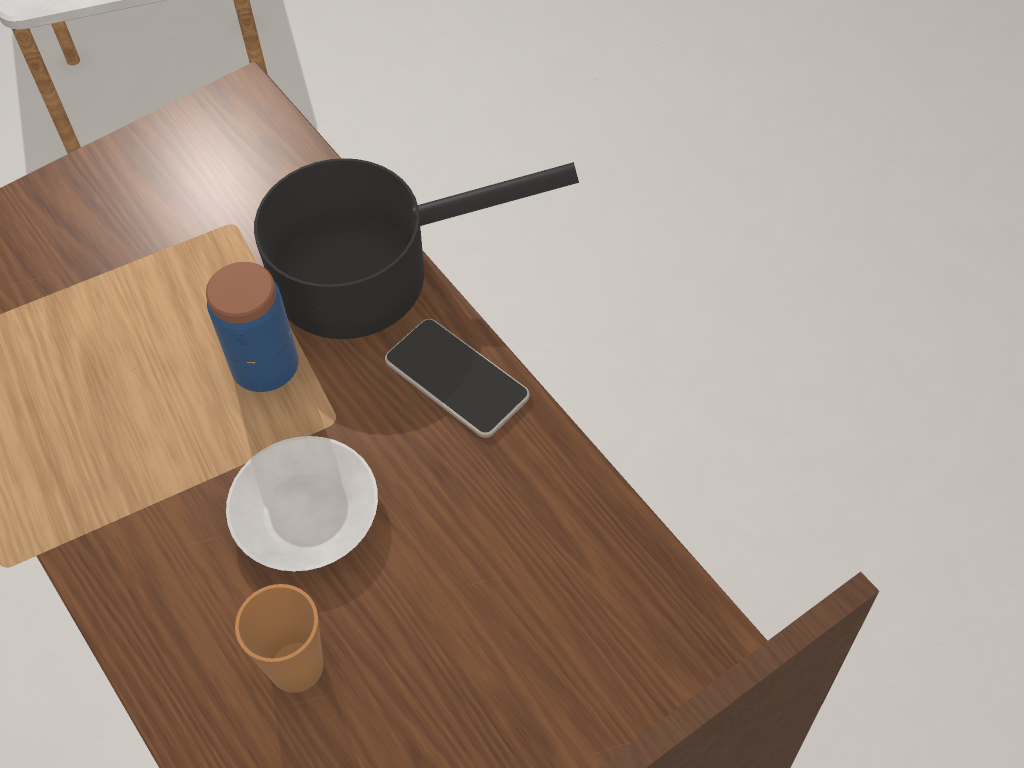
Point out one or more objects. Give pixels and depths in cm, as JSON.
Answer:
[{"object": "phone", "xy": [457, 377], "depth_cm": 136.1}, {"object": "cup", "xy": [281, 634], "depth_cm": 119.7}]

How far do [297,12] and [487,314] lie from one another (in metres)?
0.927

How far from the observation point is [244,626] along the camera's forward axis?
113.4cm

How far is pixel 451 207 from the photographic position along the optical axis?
1367mm

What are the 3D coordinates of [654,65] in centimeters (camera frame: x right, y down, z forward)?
(30.0, -67.2, 280.7)

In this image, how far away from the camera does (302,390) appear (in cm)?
136.7

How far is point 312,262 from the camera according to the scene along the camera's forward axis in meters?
1.452

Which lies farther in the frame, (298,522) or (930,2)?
(930,2)

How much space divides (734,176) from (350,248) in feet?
4.436

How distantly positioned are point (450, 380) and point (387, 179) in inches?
9.05

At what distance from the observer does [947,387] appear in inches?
92.80

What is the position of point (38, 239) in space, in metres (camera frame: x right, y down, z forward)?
(-0.528, -0.161, 1.485)

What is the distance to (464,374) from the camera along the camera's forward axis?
1.363m

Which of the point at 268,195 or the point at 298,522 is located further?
the point at 268,195

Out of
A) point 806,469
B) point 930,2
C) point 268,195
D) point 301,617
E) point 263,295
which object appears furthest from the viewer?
point 930,2

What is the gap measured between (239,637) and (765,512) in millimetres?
1297

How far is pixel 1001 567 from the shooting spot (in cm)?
216.8

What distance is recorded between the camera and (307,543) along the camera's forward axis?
4.163ft
